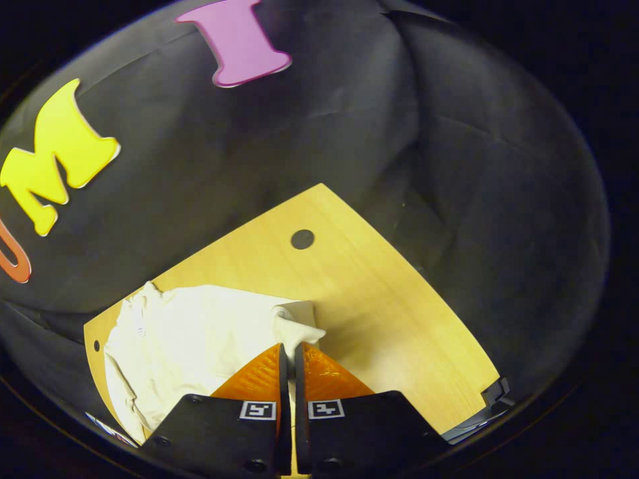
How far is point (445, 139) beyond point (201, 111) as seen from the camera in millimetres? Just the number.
169
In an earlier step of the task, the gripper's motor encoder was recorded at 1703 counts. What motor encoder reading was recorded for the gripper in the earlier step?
1703 counts
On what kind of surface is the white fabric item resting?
It is resting on a light wooden tabletop.
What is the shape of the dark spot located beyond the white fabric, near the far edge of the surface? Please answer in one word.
Round
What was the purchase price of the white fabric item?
The photo cannot show its price.
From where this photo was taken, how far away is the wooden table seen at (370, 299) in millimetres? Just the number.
375
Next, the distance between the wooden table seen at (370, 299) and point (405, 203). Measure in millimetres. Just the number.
618
